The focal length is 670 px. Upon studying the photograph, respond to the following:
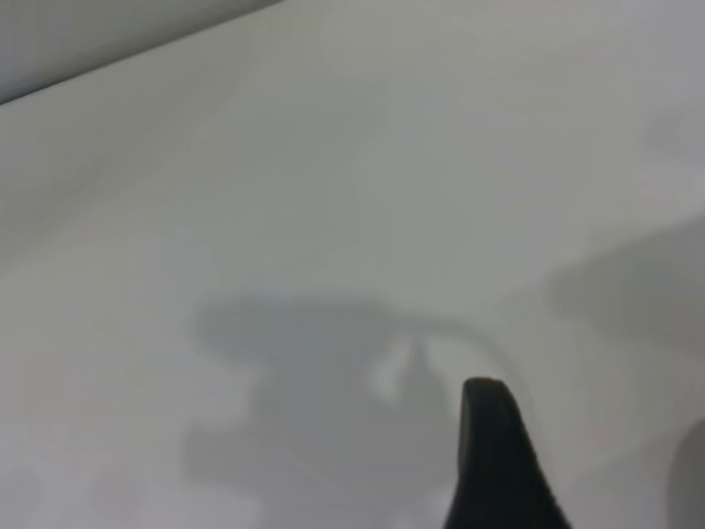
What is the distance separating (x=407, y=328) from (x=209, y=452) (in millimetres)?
118

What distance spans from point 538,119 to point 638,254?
0.09 m

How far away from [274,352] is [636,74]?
249mm

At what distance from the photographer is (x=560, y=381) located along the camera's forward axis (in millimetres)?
348

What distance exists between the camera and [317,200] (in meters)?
0.36

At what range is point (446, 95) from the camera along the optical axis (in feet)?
1.23

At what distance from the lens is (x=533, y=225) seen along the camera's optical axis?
36.1 centimetres

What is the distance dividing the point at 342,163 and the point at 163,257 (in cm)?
10.8

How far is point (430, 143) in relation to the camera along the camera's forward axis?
36.9 centimetres

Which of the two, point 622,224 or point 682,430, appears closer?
point 682,430

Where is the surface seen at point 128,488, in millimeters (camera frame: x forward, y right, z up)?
(340, -116, -108)

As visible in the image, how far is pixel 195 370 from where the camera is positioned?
34.9 centimetres

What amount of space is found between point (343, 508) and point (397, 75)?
0.763 feet

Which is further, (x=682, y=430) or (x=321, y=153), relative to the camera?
(x=321, y=153)

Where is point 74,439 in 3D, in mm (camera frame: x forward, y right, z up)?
(344, -144, -84)

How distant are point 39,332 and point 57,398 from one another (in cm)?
3.6

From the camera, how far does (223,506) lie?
33.9 centimetres

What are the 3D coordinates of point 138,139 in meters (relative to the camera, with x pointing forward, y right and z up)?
(0.370, -0.121, 0.073)

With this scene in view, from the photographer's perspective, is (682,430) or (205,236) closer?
(682,430)

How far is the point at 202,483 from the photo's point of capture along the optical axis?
0.34 meters

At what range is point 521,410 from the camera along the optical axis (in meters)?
0.35
